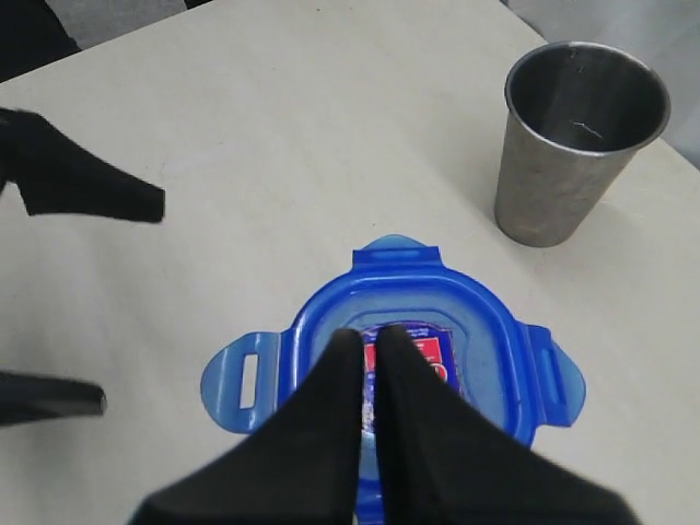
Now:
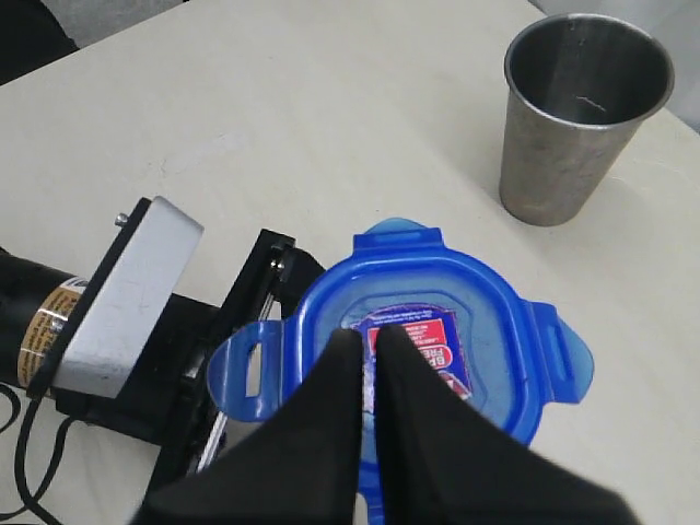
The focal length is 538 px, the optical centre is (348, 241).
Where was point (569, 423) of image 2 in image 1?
[555, 445]
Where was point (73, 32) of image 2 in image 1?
[74, 31]
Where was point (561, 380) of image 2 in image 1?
[554, 403]
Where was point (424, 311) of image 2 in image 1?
[421, 329]
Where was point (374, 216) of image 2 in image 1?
[371, 230]
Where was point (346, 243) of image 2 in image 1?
[343, 257]
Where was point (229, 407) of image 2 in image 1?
[222, 418]
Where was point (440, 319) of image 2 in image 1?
[436, 338]
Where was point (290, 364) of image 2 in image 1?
[285, 377]
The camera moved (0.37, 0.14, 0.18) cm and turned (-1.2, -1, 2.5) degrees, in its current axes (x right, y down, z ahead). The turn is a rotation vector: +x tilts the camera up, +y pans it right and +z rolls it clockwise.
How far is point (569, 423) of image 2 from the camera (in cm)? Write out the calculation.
In image 1: (555, 445)
Lens distortion: small
Corrected for the turn = (555, 445) rotated by (1.2, 1, -2.5) degrees = (573, 424)
Disparity in x = 573 - 569 = 4 px, too small to triangulate
Depth ≈ 33.6 cm
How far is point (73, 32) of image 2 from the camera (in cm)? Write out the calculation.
In image 1: (74, 31)
Lens distortion: small
Corrected for the turn = (74, 31) rotated by (1.2, 1, -2.5) degrees = (74, 32)
Disparity in x = 74 - 73 = 1 px, too small to triangulate
Depth ≈ 93.4 cm
